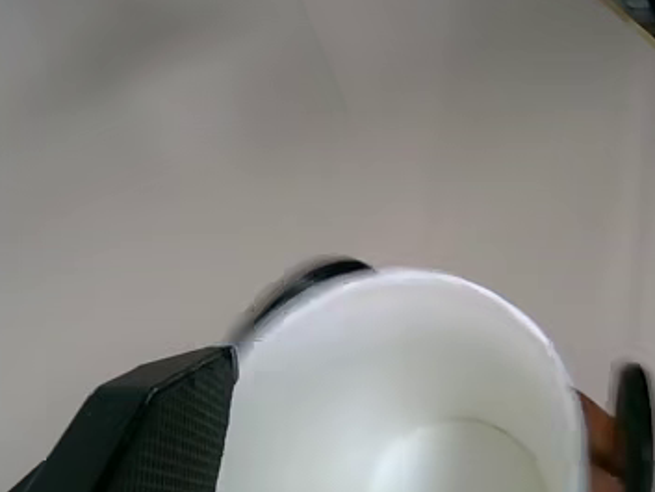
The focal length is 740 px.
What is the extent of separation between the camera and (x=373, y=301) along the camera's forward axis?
162mm

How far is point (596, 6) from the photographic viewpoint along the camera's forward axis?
31.9cm

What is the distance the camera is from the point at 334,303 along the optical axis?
6.27 inches

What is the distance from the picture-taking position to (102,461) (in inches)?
2.67

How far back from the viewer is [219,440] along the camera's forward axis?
3.86 inches

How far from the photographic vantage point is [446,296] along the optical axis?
16.0 cm

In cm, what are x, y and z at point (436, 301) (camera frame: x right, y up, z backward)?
(2.5, -1.3, -16.2)

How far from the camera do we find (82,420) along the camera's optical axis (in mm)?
75

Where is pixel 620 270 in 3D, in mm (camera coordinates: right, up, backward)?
(108, -9, -260)

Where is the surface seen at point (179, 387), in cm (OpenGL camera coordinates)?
(-1.7, -1.6, -8.3)

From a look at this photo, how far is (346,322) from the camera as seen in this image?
0.541ft

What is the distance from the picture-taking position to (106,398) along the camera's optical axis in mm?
79

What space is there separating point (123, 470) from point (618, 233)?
0.784 ft
